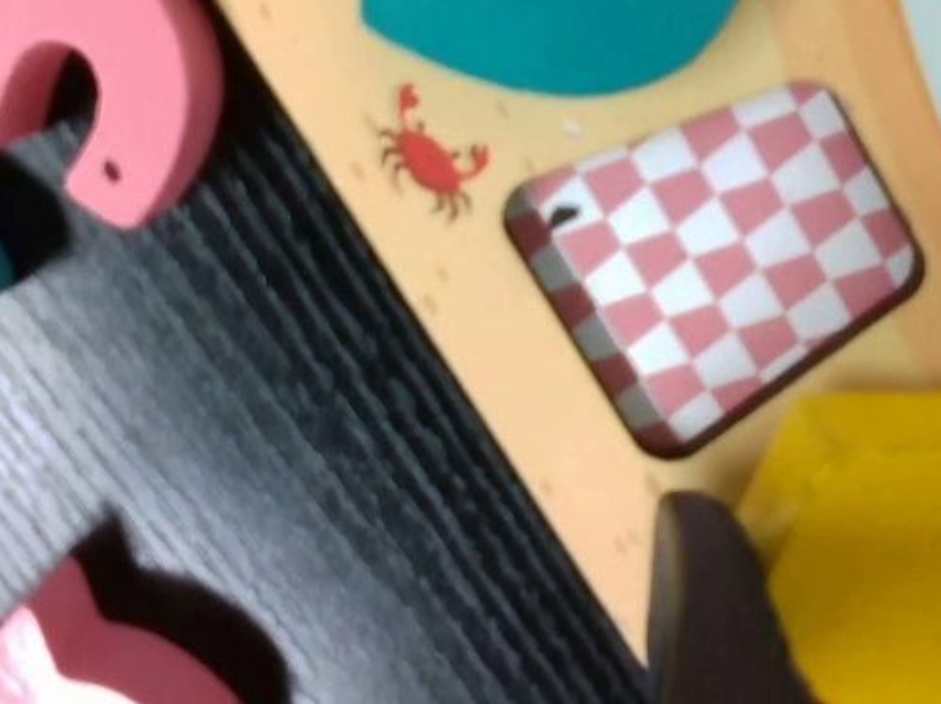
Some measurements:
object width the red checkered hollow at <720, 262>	3.4 cm
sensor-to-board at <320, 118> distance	11.5 cm
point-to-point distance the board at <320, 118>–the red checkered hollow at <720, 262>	4.3 cm
